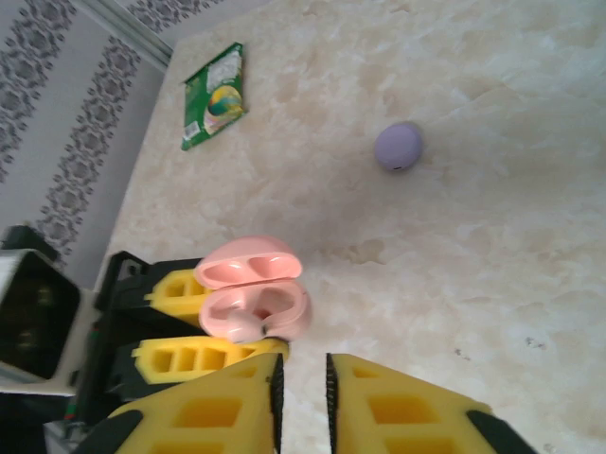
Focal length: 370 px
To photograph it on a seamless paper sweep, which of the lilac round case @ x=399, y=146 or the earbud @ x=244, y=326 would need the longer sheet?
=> the lilac round case
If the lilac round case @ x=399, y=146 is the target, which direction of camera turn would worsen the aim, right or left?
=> left
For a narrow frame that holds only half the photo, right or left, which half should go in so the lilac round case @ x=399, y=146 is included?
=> right
